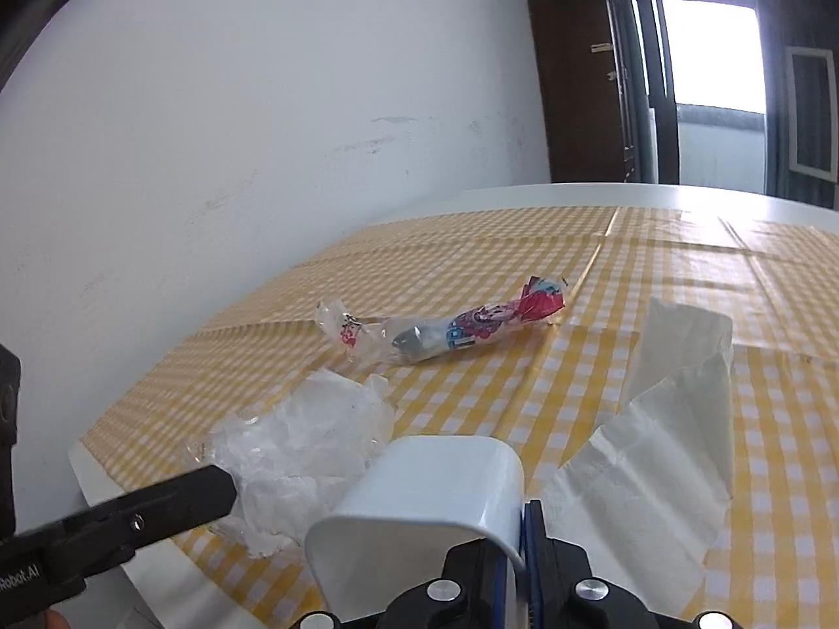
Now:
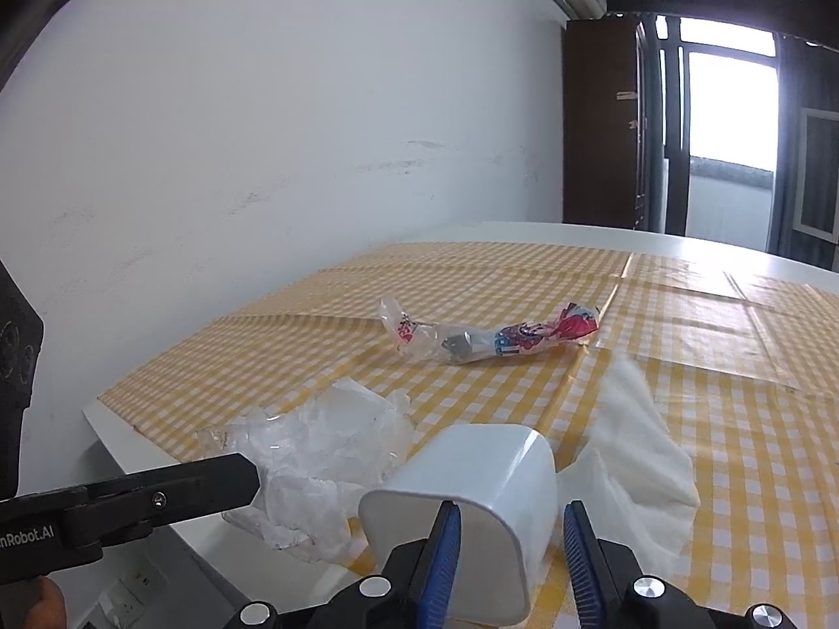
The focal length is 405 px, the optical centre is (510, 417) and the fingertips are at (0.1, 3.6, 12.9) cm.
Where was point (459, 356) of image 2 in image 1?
[410, 354]
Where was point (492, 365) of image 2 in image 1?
[447, 361]
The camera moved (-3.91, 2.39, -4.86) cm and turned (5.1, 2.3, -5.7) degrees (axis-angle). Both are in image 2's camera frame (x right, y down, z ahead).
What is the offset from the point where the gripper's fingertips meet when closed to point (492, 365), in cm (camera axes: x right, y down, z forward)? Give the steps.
Match in image 1: (447, 361)
Lens distortion: small
With the camera's turn undone = (447, 361) rotated by (-5.1, -2.3, 5.7) degrees = (435, 390)
Disparity in x = 435 - 492 = -57 px
Pixels from centre = 435 - 510 = -75 px
Depth = (focal length * move right - pixels from centre * move ahead) / disparity = (405 * (-3.91) - (-75) * (-4.86)) / (-57) = (-1583.55 - 364.5) / (-57) = -1948.05 / (-57) = 34.2 cm
Right of the camera = (x - centre x) * depth / focal length = (492 - 510) * 34.2 / 405 = -1.5 cm
Down from the camera = (y - centre y) * depth / focal length = (365 - 417) * 34.2 / 405 = -4.4 cm
Offset = (right, down, depth) - fingertips = (-1.5, -4.4, 34.2) - (0.1, 3.6, 12.9) = (-1.6, -8.0, 21.3) cm
Between the fingers? no
